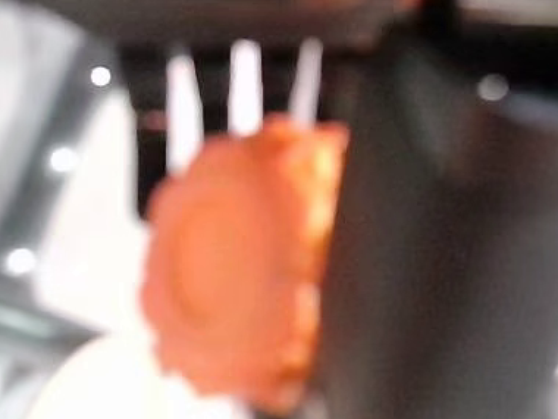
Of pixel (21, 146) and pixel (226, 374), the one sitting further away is pixel (21, 146).
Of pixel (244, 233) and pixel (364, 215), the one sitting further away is pixel (244, 233).
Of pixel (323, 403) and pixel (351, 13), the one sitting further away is pixel (323, 403).
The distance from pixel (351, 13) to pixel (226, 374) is 9.2 centimetres.
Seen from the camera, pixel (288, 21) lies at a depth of 6.6 centimetres.
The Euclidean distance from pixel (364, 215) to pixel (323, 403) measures 3.9 centimetres.
